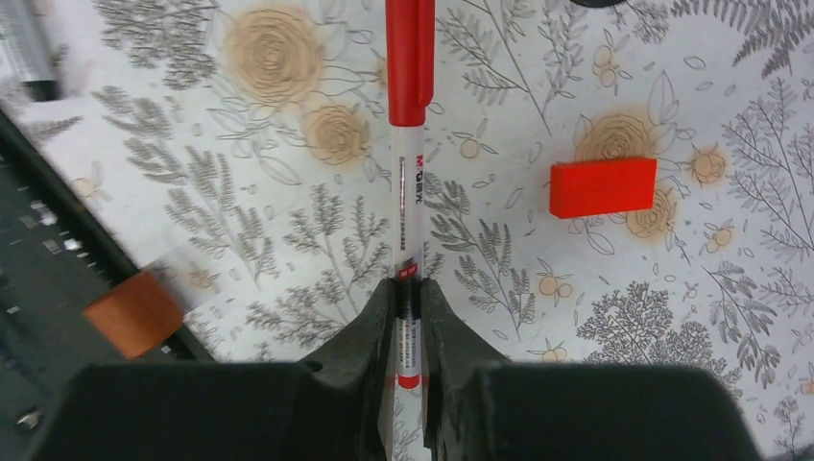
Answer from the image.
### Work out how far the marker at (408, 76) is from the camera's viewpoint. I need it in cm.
~11.2 cm.

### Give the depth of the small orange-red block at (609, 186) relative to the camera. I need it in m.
~0.204 m.

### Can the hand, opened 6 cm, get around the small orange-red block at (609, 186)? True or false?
True.

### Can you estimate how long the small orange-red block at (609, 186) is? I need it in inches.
~2.0 in.

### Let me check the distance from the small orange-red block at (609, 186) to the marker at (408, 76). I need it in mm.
~136 mm.

